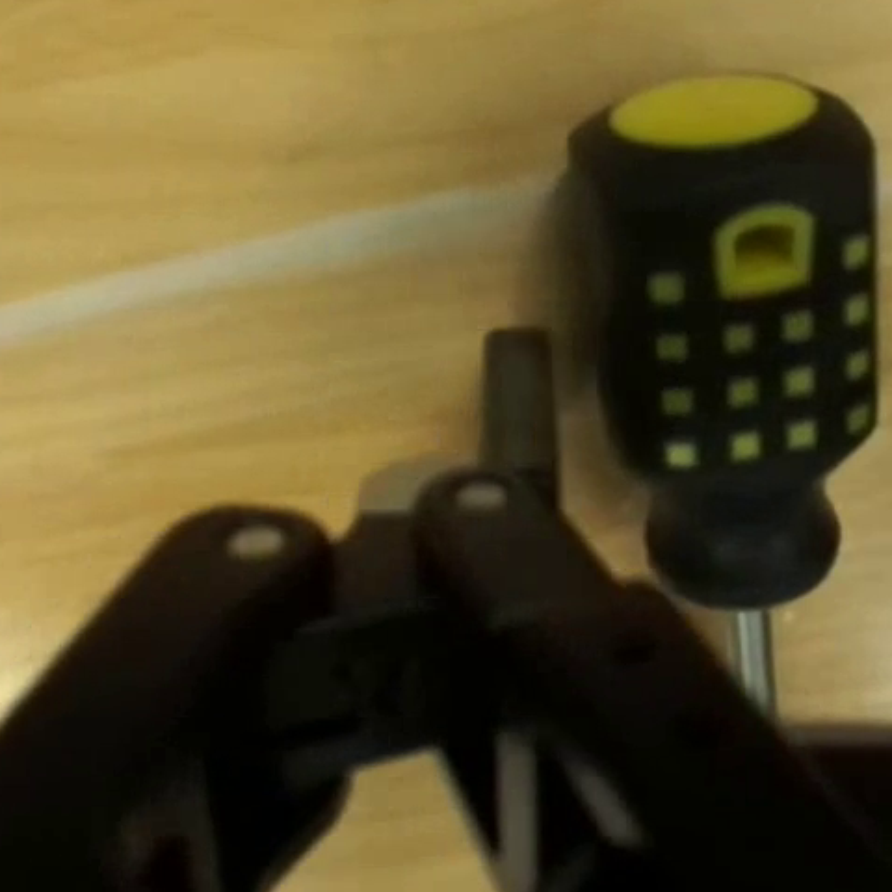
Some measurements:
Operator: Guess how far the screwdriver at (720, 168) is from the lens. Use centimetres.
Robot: Depth: 15.6cm.
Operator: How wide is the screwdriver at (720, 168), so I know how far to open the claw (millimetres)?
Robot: It measures about 34mm.
